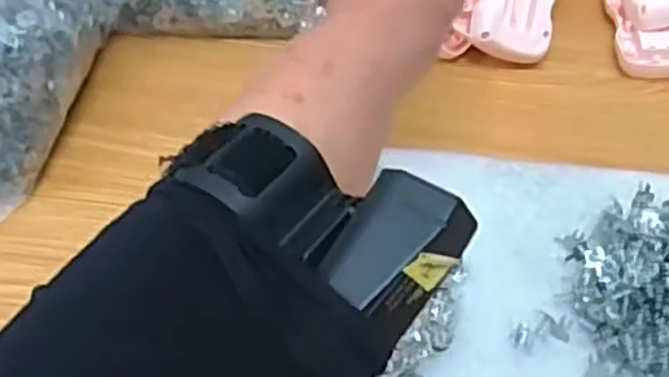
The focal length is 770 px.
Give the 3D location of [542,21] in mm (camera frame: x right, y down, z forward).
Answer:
(134, -107, 477)

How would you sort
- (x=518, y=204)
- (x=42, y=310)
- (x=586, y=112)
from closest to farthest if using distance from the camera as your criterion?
1. (x=42, y=310)
2. (x=518, y=204)
3. (x=586, y=112)

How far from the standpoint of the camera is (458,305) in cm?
38.4

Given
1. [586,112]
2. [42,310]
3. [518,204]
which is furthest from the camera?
[586,112]

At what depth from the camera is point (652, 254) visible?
0.361m

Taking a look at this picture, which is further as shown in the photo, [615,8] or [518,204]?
[615,8]

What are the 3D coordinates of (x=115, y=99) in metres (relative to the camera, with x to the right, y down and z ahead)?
(-0.136, -0.058, 0.524)

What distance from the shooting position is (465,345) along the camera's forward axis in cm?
37.2

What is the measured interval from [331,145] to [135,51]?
310 mm

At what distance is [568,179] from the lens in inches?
16.68

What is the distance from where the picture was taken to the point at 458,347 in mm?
371

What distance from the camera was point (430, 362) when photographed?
1.202 ft

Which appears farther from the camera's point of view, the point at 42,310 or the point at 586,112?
the point at 586,112

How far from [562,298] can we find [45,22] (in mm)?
330

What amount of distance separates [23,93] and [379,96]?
0.247 meters

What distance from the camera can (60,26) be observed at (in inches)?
18.87

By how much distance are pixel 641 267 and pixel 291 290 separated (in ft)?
0.676

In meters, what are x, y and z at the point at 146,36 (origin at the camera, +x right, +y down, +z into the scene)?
(-0.123, -0.103, 0.544)

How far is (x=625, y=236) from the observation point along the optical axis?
37.6cm

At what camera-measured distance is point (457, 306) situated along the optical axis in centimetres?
38.4

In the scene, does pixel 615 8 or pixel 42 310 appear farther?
pixel 615 8

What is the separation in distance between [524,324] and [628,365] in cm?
5.2

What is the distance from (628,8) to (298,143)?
0.335 metres
